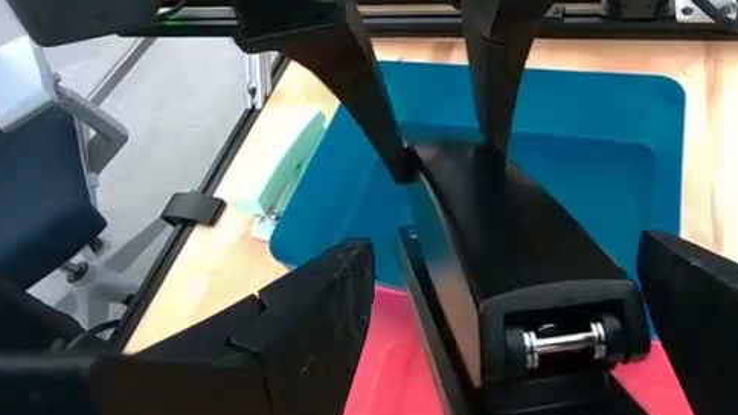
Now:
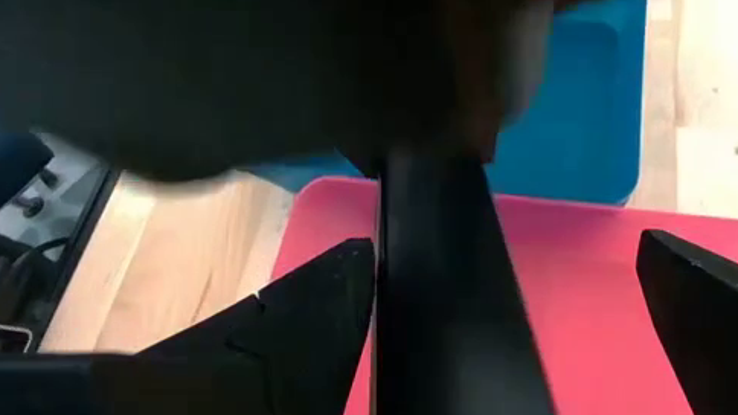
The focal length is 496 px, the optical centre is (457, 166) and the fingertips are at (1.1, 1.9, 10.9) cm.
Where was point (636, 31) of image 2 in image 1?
[673, 153]
